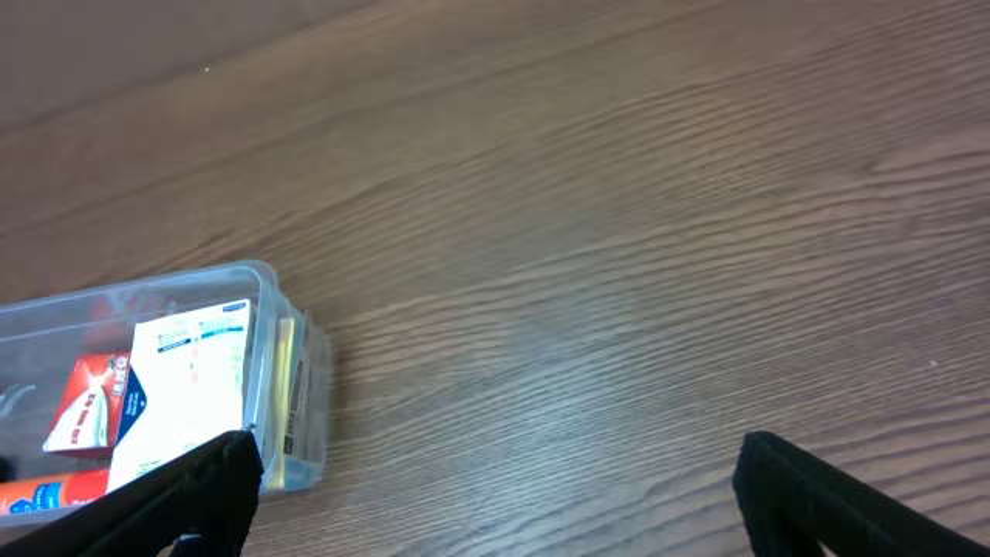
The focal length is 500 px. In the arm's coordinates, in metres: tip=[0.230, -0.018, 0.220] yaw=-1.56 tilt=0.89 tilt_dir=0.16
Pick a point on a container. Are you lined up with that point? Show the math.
Container: at (59, 327)
Spot straight below the gripper: (559, 499)
Offset right in the image ≈ -0.341 m
Offset up in the image ≈ 0.107 m
Image right, in the arm's axes = (cos(yaw), sin(yaw)) = (cos(-1.56), sin(-1.56)) = (0.011, -1.000)
Image up, in the arm's axes = (-sin(yaw), cos(yaw)) = (1.000, 0.011)
Move = offset right * image right + offset up * image up = -0.341 * (0.011, -1.000) + 0.107 * (1.000, 0.011) = (0.103, 0.342) m
Goal = tip + move = (0.230, -0.018) + (0.103, 0.342) = (0.333, 0.324) m
Distance to move = sqrt(0.103^2 + 0.342^2) = 0.357 m
Lined up (within 0.02 m)? 0.357 >= 0.02, so no
